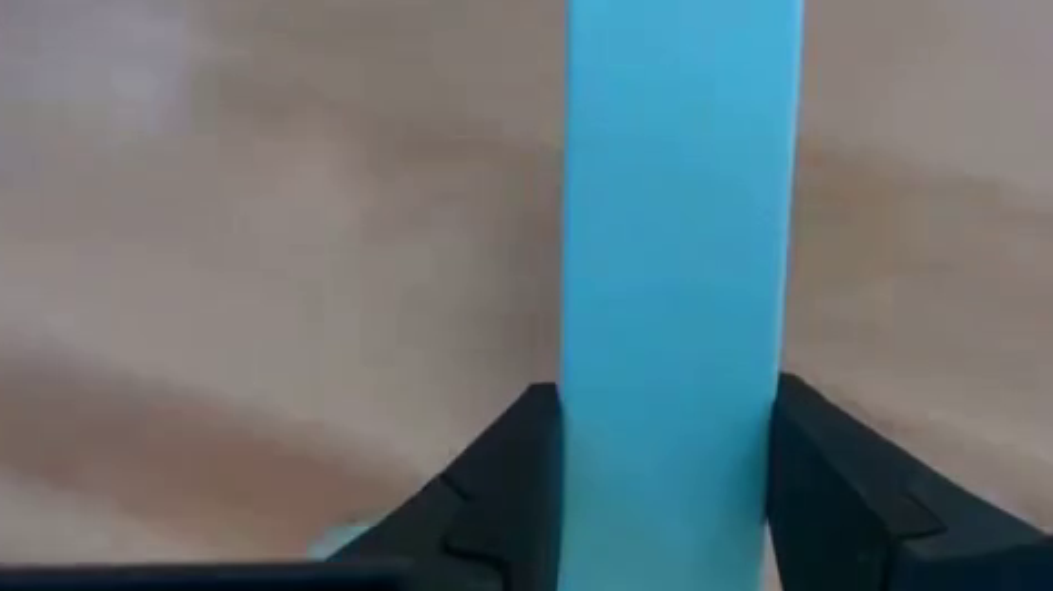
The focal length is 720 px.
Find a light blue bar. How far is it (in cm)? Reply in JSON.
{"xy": [683, 287], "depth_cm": 9.0}
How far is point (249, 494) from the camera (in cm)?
16.9
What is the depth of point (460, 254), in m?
0.146
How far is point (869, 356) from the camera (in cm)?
13.4
